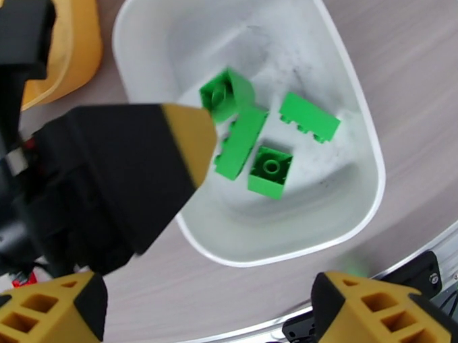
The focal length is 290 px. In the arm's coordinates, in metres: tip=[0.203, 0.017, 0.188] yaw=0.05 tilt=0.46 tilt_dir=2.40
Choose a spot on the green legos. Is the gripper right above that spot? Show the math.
Green legos: pixel (239, 141)
Where the gripper would land: (278, 182)
Error right in the image ≈ -0.032 m
Error up in the image ≈ 0.035 m
Image right, in the arm's axes = (cos(yaw), sin(yaw)) = (cos(0.05), sin(0.05)) = (0.999, 0.050)
Image up, in the arm's axes = (-sin(yaw), cos(yaw)) = (-0.050, 0.999)
Move = error right · image right + error up · image up = -0.032 · (0.999, 0.050) + 0.035 · (-0.050, 0.999) = (-0.034, 0.033) m
New position = tip + move = (0.203, 0.017) + (-0.034, 0.033) = (0.169, 0.050) m
Length of the move = √((-0.034)² + 0.033²) = 0.047 m
Lined up (within 0.02 m)? 0.047 ≥ 0.02, so no
